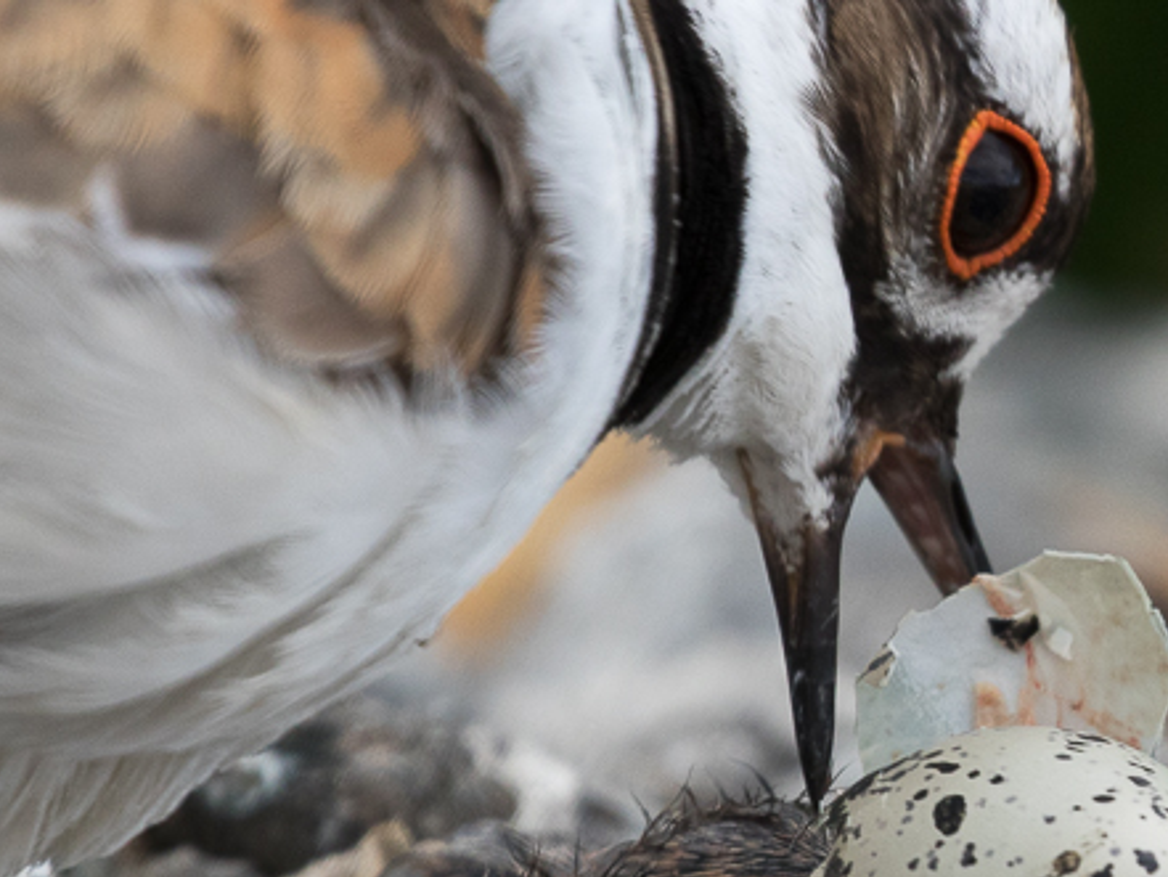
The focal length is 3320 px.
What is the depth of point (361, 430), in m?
0.173
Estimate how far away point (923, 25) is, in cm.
19.9
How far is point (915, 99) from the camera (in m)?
0.199
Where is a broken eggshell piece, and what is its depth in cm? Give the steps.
Pixel: (1023, 661)
Edges: (859, 695), (1166, 631)
Apparent span = √((1166 - 859)² + (695 - 631)²) = 314 px
Physical span ≈ 1.9 cm
Depth = focal length · physical span / apparent span = 3320 · 1.9 / 314 = 20.1 cm
